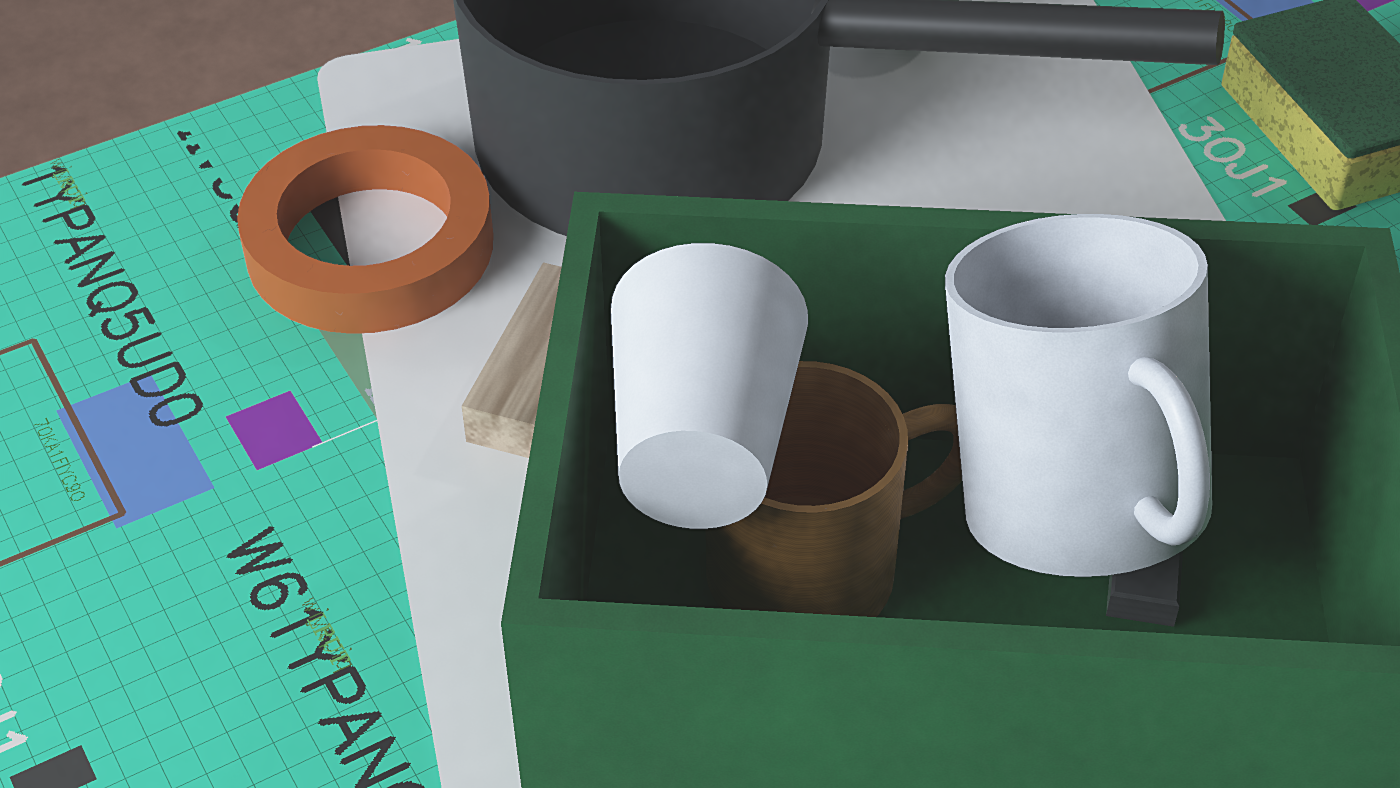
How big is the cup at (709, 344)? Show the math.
Actual span: about 9.7 cm
Edge pixels: (709, 243), (709, 527)
Apparent span = 527 - 243 = 284 px
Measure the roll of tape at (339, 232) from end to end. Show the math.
Actual span: about 10.8 cm
Edge pixels: (242, 247), (490, 211)
Apparent span = sqrt((490 - 242)^2 + (247 - 211)^2) = 251 px
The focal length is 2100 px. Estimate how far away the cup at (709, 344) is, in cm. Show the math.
Distance = focal length * actual span / apparent span = 2100 * 9.7 / 284 = 71.7 cm
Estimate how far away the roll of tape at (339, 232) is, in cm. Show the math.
Distance = focal length * actual span / apparent span = 2100 * 10.8 / 251 = 90.4 cm
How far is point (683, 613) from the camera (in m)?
0.65
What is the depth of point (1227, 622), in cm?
79.0
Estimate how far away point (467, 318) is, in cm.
90.7
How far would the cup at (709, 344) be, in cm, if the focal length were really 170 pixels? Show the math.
Distance = focal length * actual span / apparent span = 170 * 9.7 / 284 = 5.8 cm
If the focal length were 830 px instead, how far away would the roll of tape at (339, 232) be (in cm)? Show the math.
Distance = focal length * actual span / apparent span = 830 * 10.8 / 251 = 35.7 cm
